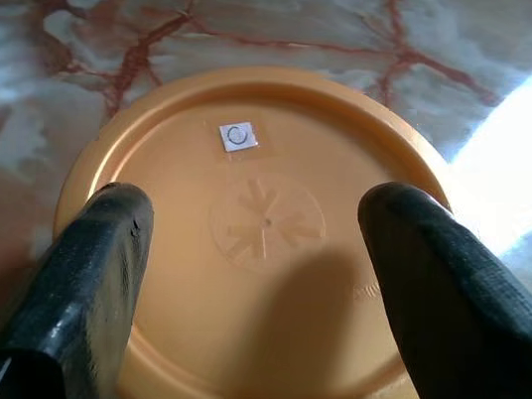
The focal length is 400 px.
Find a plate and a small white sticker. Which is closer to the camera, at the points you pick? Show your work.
Plate: pixel (256, 247), depth: about 11.9 cm
Small white sticker: pixel (238, 137), depth: about 14.2 cm
Depths: 11.9 < 14.2
Answer: plate
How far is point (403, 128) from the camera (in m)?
0.140
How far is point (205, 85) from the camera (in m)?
0.145
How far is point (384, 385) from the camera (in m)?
0.093
